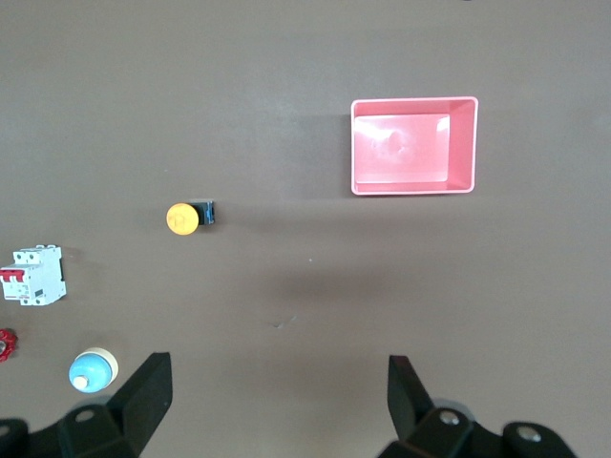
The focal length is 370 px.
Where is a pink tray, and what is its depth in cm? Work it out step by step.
Location: (412, 143)
Opposite edges: (352, 145), (474, 145)
Apparent size = 474 - 352 = 122 px
True size ≈ 15.1 cm
Depth = focal length · true size / apparent size = 370 · 15.1 / 122 = 45.8 cm
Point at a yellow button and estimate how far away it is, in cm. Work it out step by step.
Location: (183, 219)
Opposite edges: (166, 219), (198, 219)
Apparent size = 198 - 166 = 32 px
True size ≈ 3.8 cm
Depth = focal length · true size / apparent size = 370 · 3.8 / 32 = 43.9 cm
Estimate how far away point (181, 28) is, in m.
0.476
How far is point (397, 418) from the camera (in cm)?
13.3
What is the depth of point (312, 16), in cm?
46.9
